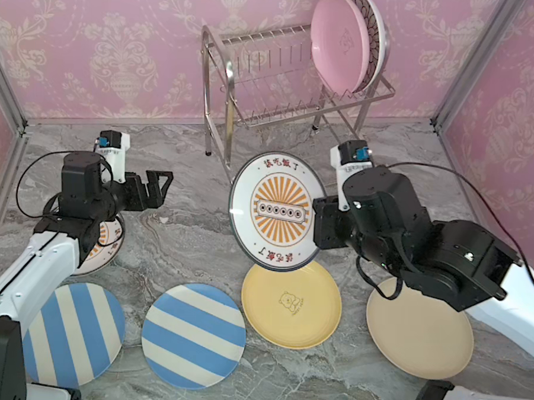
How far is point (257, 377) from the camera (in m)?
0.82
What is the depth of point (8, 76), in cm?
115.7
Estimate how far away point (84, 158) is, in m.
0.69
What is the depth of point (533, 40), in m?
0.93
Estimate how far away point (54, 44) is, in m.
1.08
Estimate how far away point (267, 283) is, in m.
0.91
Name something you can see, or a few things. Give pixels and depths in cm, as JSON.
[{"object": "pink plate with bear", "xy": [331, 28], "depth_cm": 90.5}, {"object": "white floral plate, orange rim", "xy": [377, 27], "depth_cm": 76.8}]
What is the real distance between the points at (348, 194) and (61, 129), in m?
0.94
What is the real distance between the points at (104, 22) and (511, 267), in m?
0.92
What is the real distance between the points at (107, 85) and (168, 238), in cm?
45.6
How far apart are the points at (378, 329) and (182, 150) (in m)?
0.62
